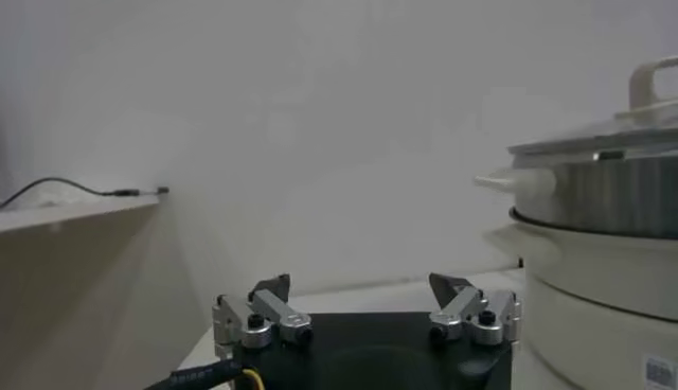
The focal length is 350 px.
Question: quick q: the surface at column 209, row 270 under 13 inches from the cam? True or false?
Answer: false

Question: If I drew a straight line from the surface at column 355, row 152 to the surface at column 396, row 81, how long would it be? Roughly is fine.
Answer: 6 inches

Question: Where along the depth axis is the surface at column 120, row 328, counting from the camera? Roughly is fine.
Answer: 25 inches

Question: How much distance separates the camera from the surface at column 30, row 247? Roughly is fine.
Answer: 24 inches

Question: Work out how far the surface at column 358, row 90 is from the camera's viewpoint. Roughly is fine.
Answer: 24 inches

Question: How far off is the surface at column 497, row 280 from whoever took this picture? Roughly is fine.
Answer: 23 inches

